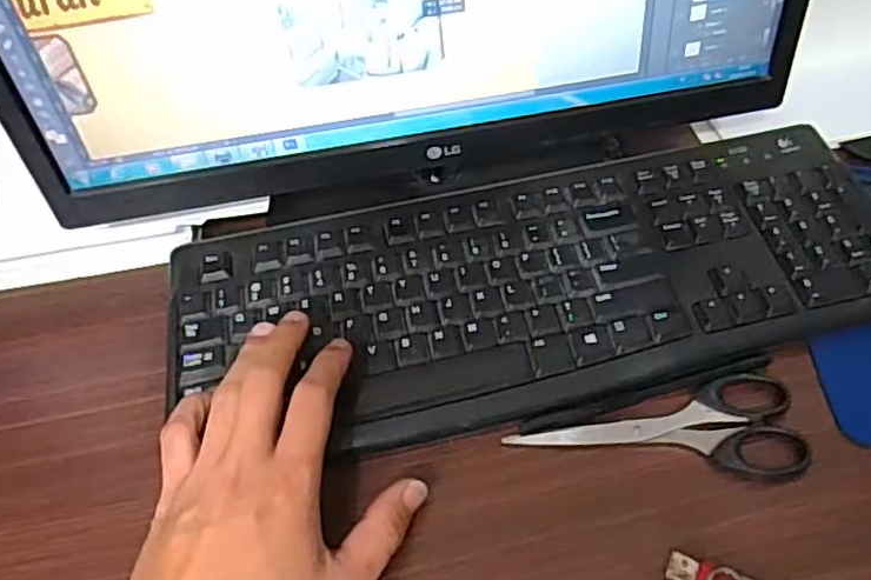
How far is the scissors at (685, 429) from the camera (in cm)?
37.9
